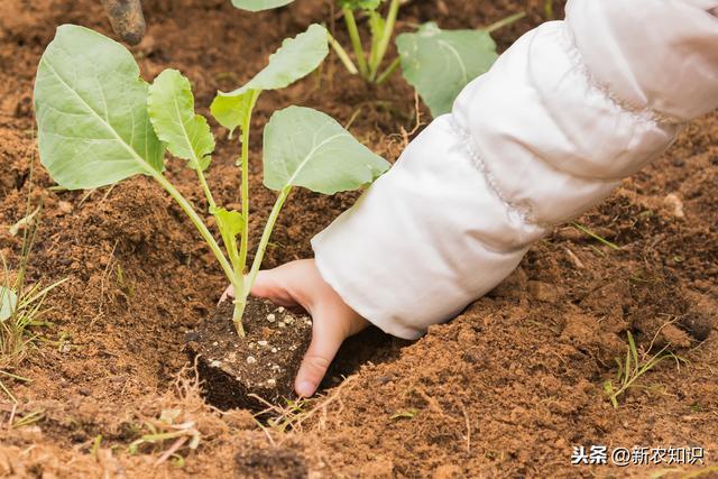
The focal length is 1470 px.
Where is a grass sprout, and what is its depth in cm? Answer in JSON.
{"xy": [634, 370], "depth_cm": 74.8}
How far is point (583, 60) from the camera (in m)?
0.709
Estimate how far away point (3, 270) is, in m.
0.777
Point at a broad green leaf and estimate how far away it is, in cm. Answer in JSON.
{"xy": [92, 112], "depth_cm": 73.8}
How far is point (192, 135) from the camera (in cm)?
74.4
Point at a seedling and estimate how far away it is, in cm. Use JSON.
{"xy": [166, 117], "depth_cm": 73.7}
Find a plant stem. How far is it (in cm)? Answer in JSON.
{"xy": [245, 218], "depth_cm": 75.0}
